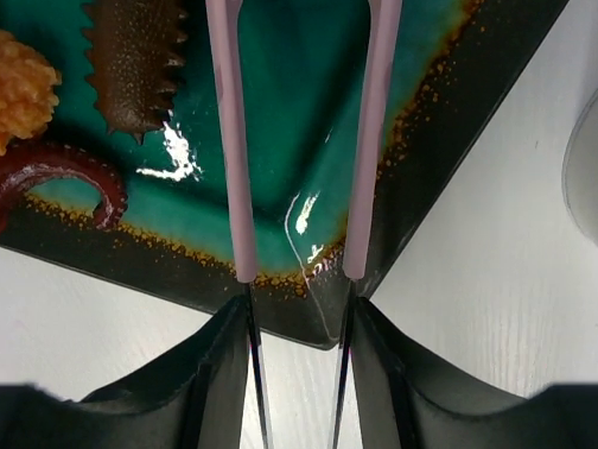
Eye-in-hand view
Input: At what distance from the camera does the black tray at [460, 133] appear? Reply in plain English.
Output: Maybe 6.1 inches.
Input: How far away from the viewer does the spot at [495, 8] sit? Reply in plain English.
Output: Close to 5.4 inches.
Input: How far away from the viewer does the spot at [163, 44] sit? Reply in plain English.
Output: Estimated at 5.2 inches.
Input: The spot at [164, 366] further away than the spot at [355, 71]? (Y/N)
Output: N.
Input: What's the distance from my viewpoint to the spot at [271, 35]? Reply in plain English.
Output: Maybe 6.0 inches.
Input: What's the distance from my viewpoint to the spot at [184, 206]? Reply in plain English.
Output: I'd estimate 7.3 inches.
